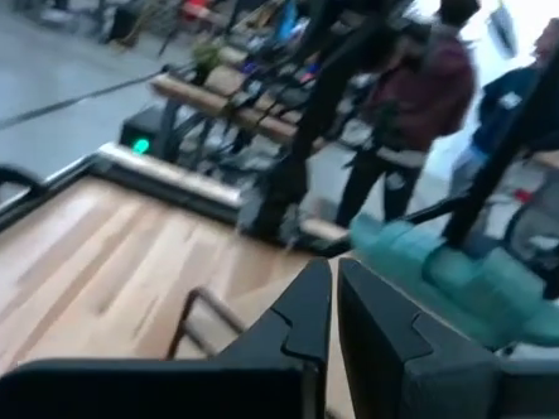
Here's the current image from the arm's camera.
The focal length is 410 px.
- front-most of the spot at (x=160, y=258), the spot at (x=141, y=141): the spot at (x=160, y=258)
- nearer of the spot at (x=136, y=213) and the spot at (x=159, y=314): the spot at (x=159, y=314)
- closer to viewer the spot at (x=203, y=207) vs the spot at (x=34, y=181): the spot at (x=34, y=181)
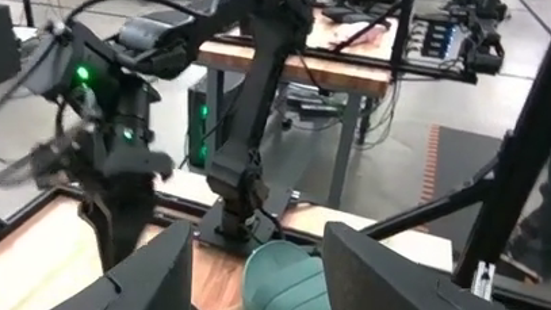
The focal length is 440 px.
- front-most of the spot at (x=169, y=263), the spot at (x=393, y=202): the spot at (x=169, y=263)
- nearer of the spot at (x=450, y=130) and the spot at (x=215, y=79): the spot at (x=215, y=79)
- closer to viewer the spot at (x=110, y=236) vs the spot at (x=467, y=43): the spot at (x=110, y=236)
